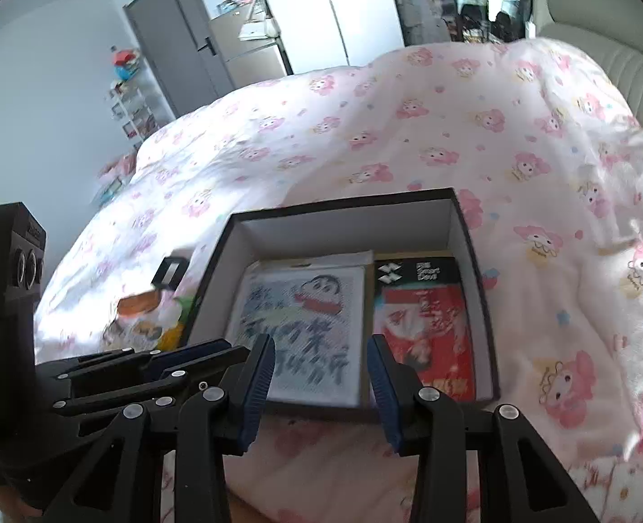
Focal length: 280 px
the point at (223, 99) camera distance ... 0.88 m
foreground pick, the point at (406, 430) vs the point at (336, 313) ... the point at (406, 430)
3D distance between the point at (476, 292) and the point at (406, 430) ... 0.21 m
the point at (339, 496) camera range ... 0.20 m
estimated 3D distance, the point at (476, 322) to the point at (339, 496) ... 0.22 m
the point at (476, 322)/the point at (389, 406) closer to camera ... the point at (389, 406)
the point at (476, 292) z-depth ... 0.23 m
